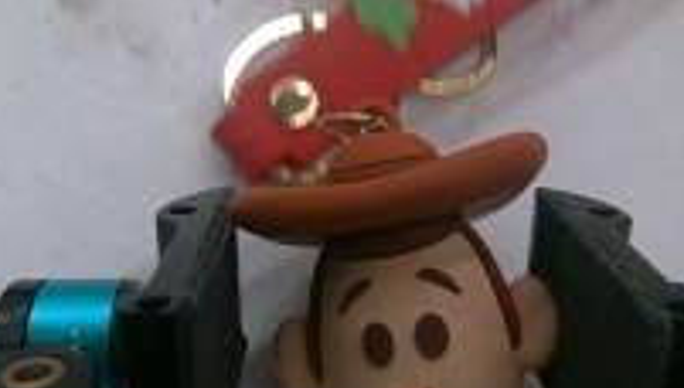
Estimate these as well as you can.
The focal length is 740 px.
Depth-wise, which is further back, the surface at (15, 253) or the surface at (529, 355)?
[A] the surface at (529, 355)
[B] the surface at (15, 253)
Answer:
[B] the surface at (15, 253)
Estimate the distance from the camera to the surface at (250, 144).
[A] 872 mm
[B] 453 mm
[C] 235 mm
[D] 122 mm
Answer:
[D] 122 mm
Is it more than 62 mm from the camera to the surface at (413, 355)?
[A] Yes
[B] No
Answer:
[A] Yes
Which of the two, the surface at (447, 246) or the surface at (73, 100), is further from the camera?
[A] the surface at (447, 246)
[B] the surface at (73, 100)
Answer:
[B] the surface at (73, 100)
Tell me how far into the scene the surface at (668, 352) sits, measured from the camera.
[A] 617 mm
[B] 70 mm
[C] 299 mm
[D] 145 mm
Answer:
[B] 70 mm
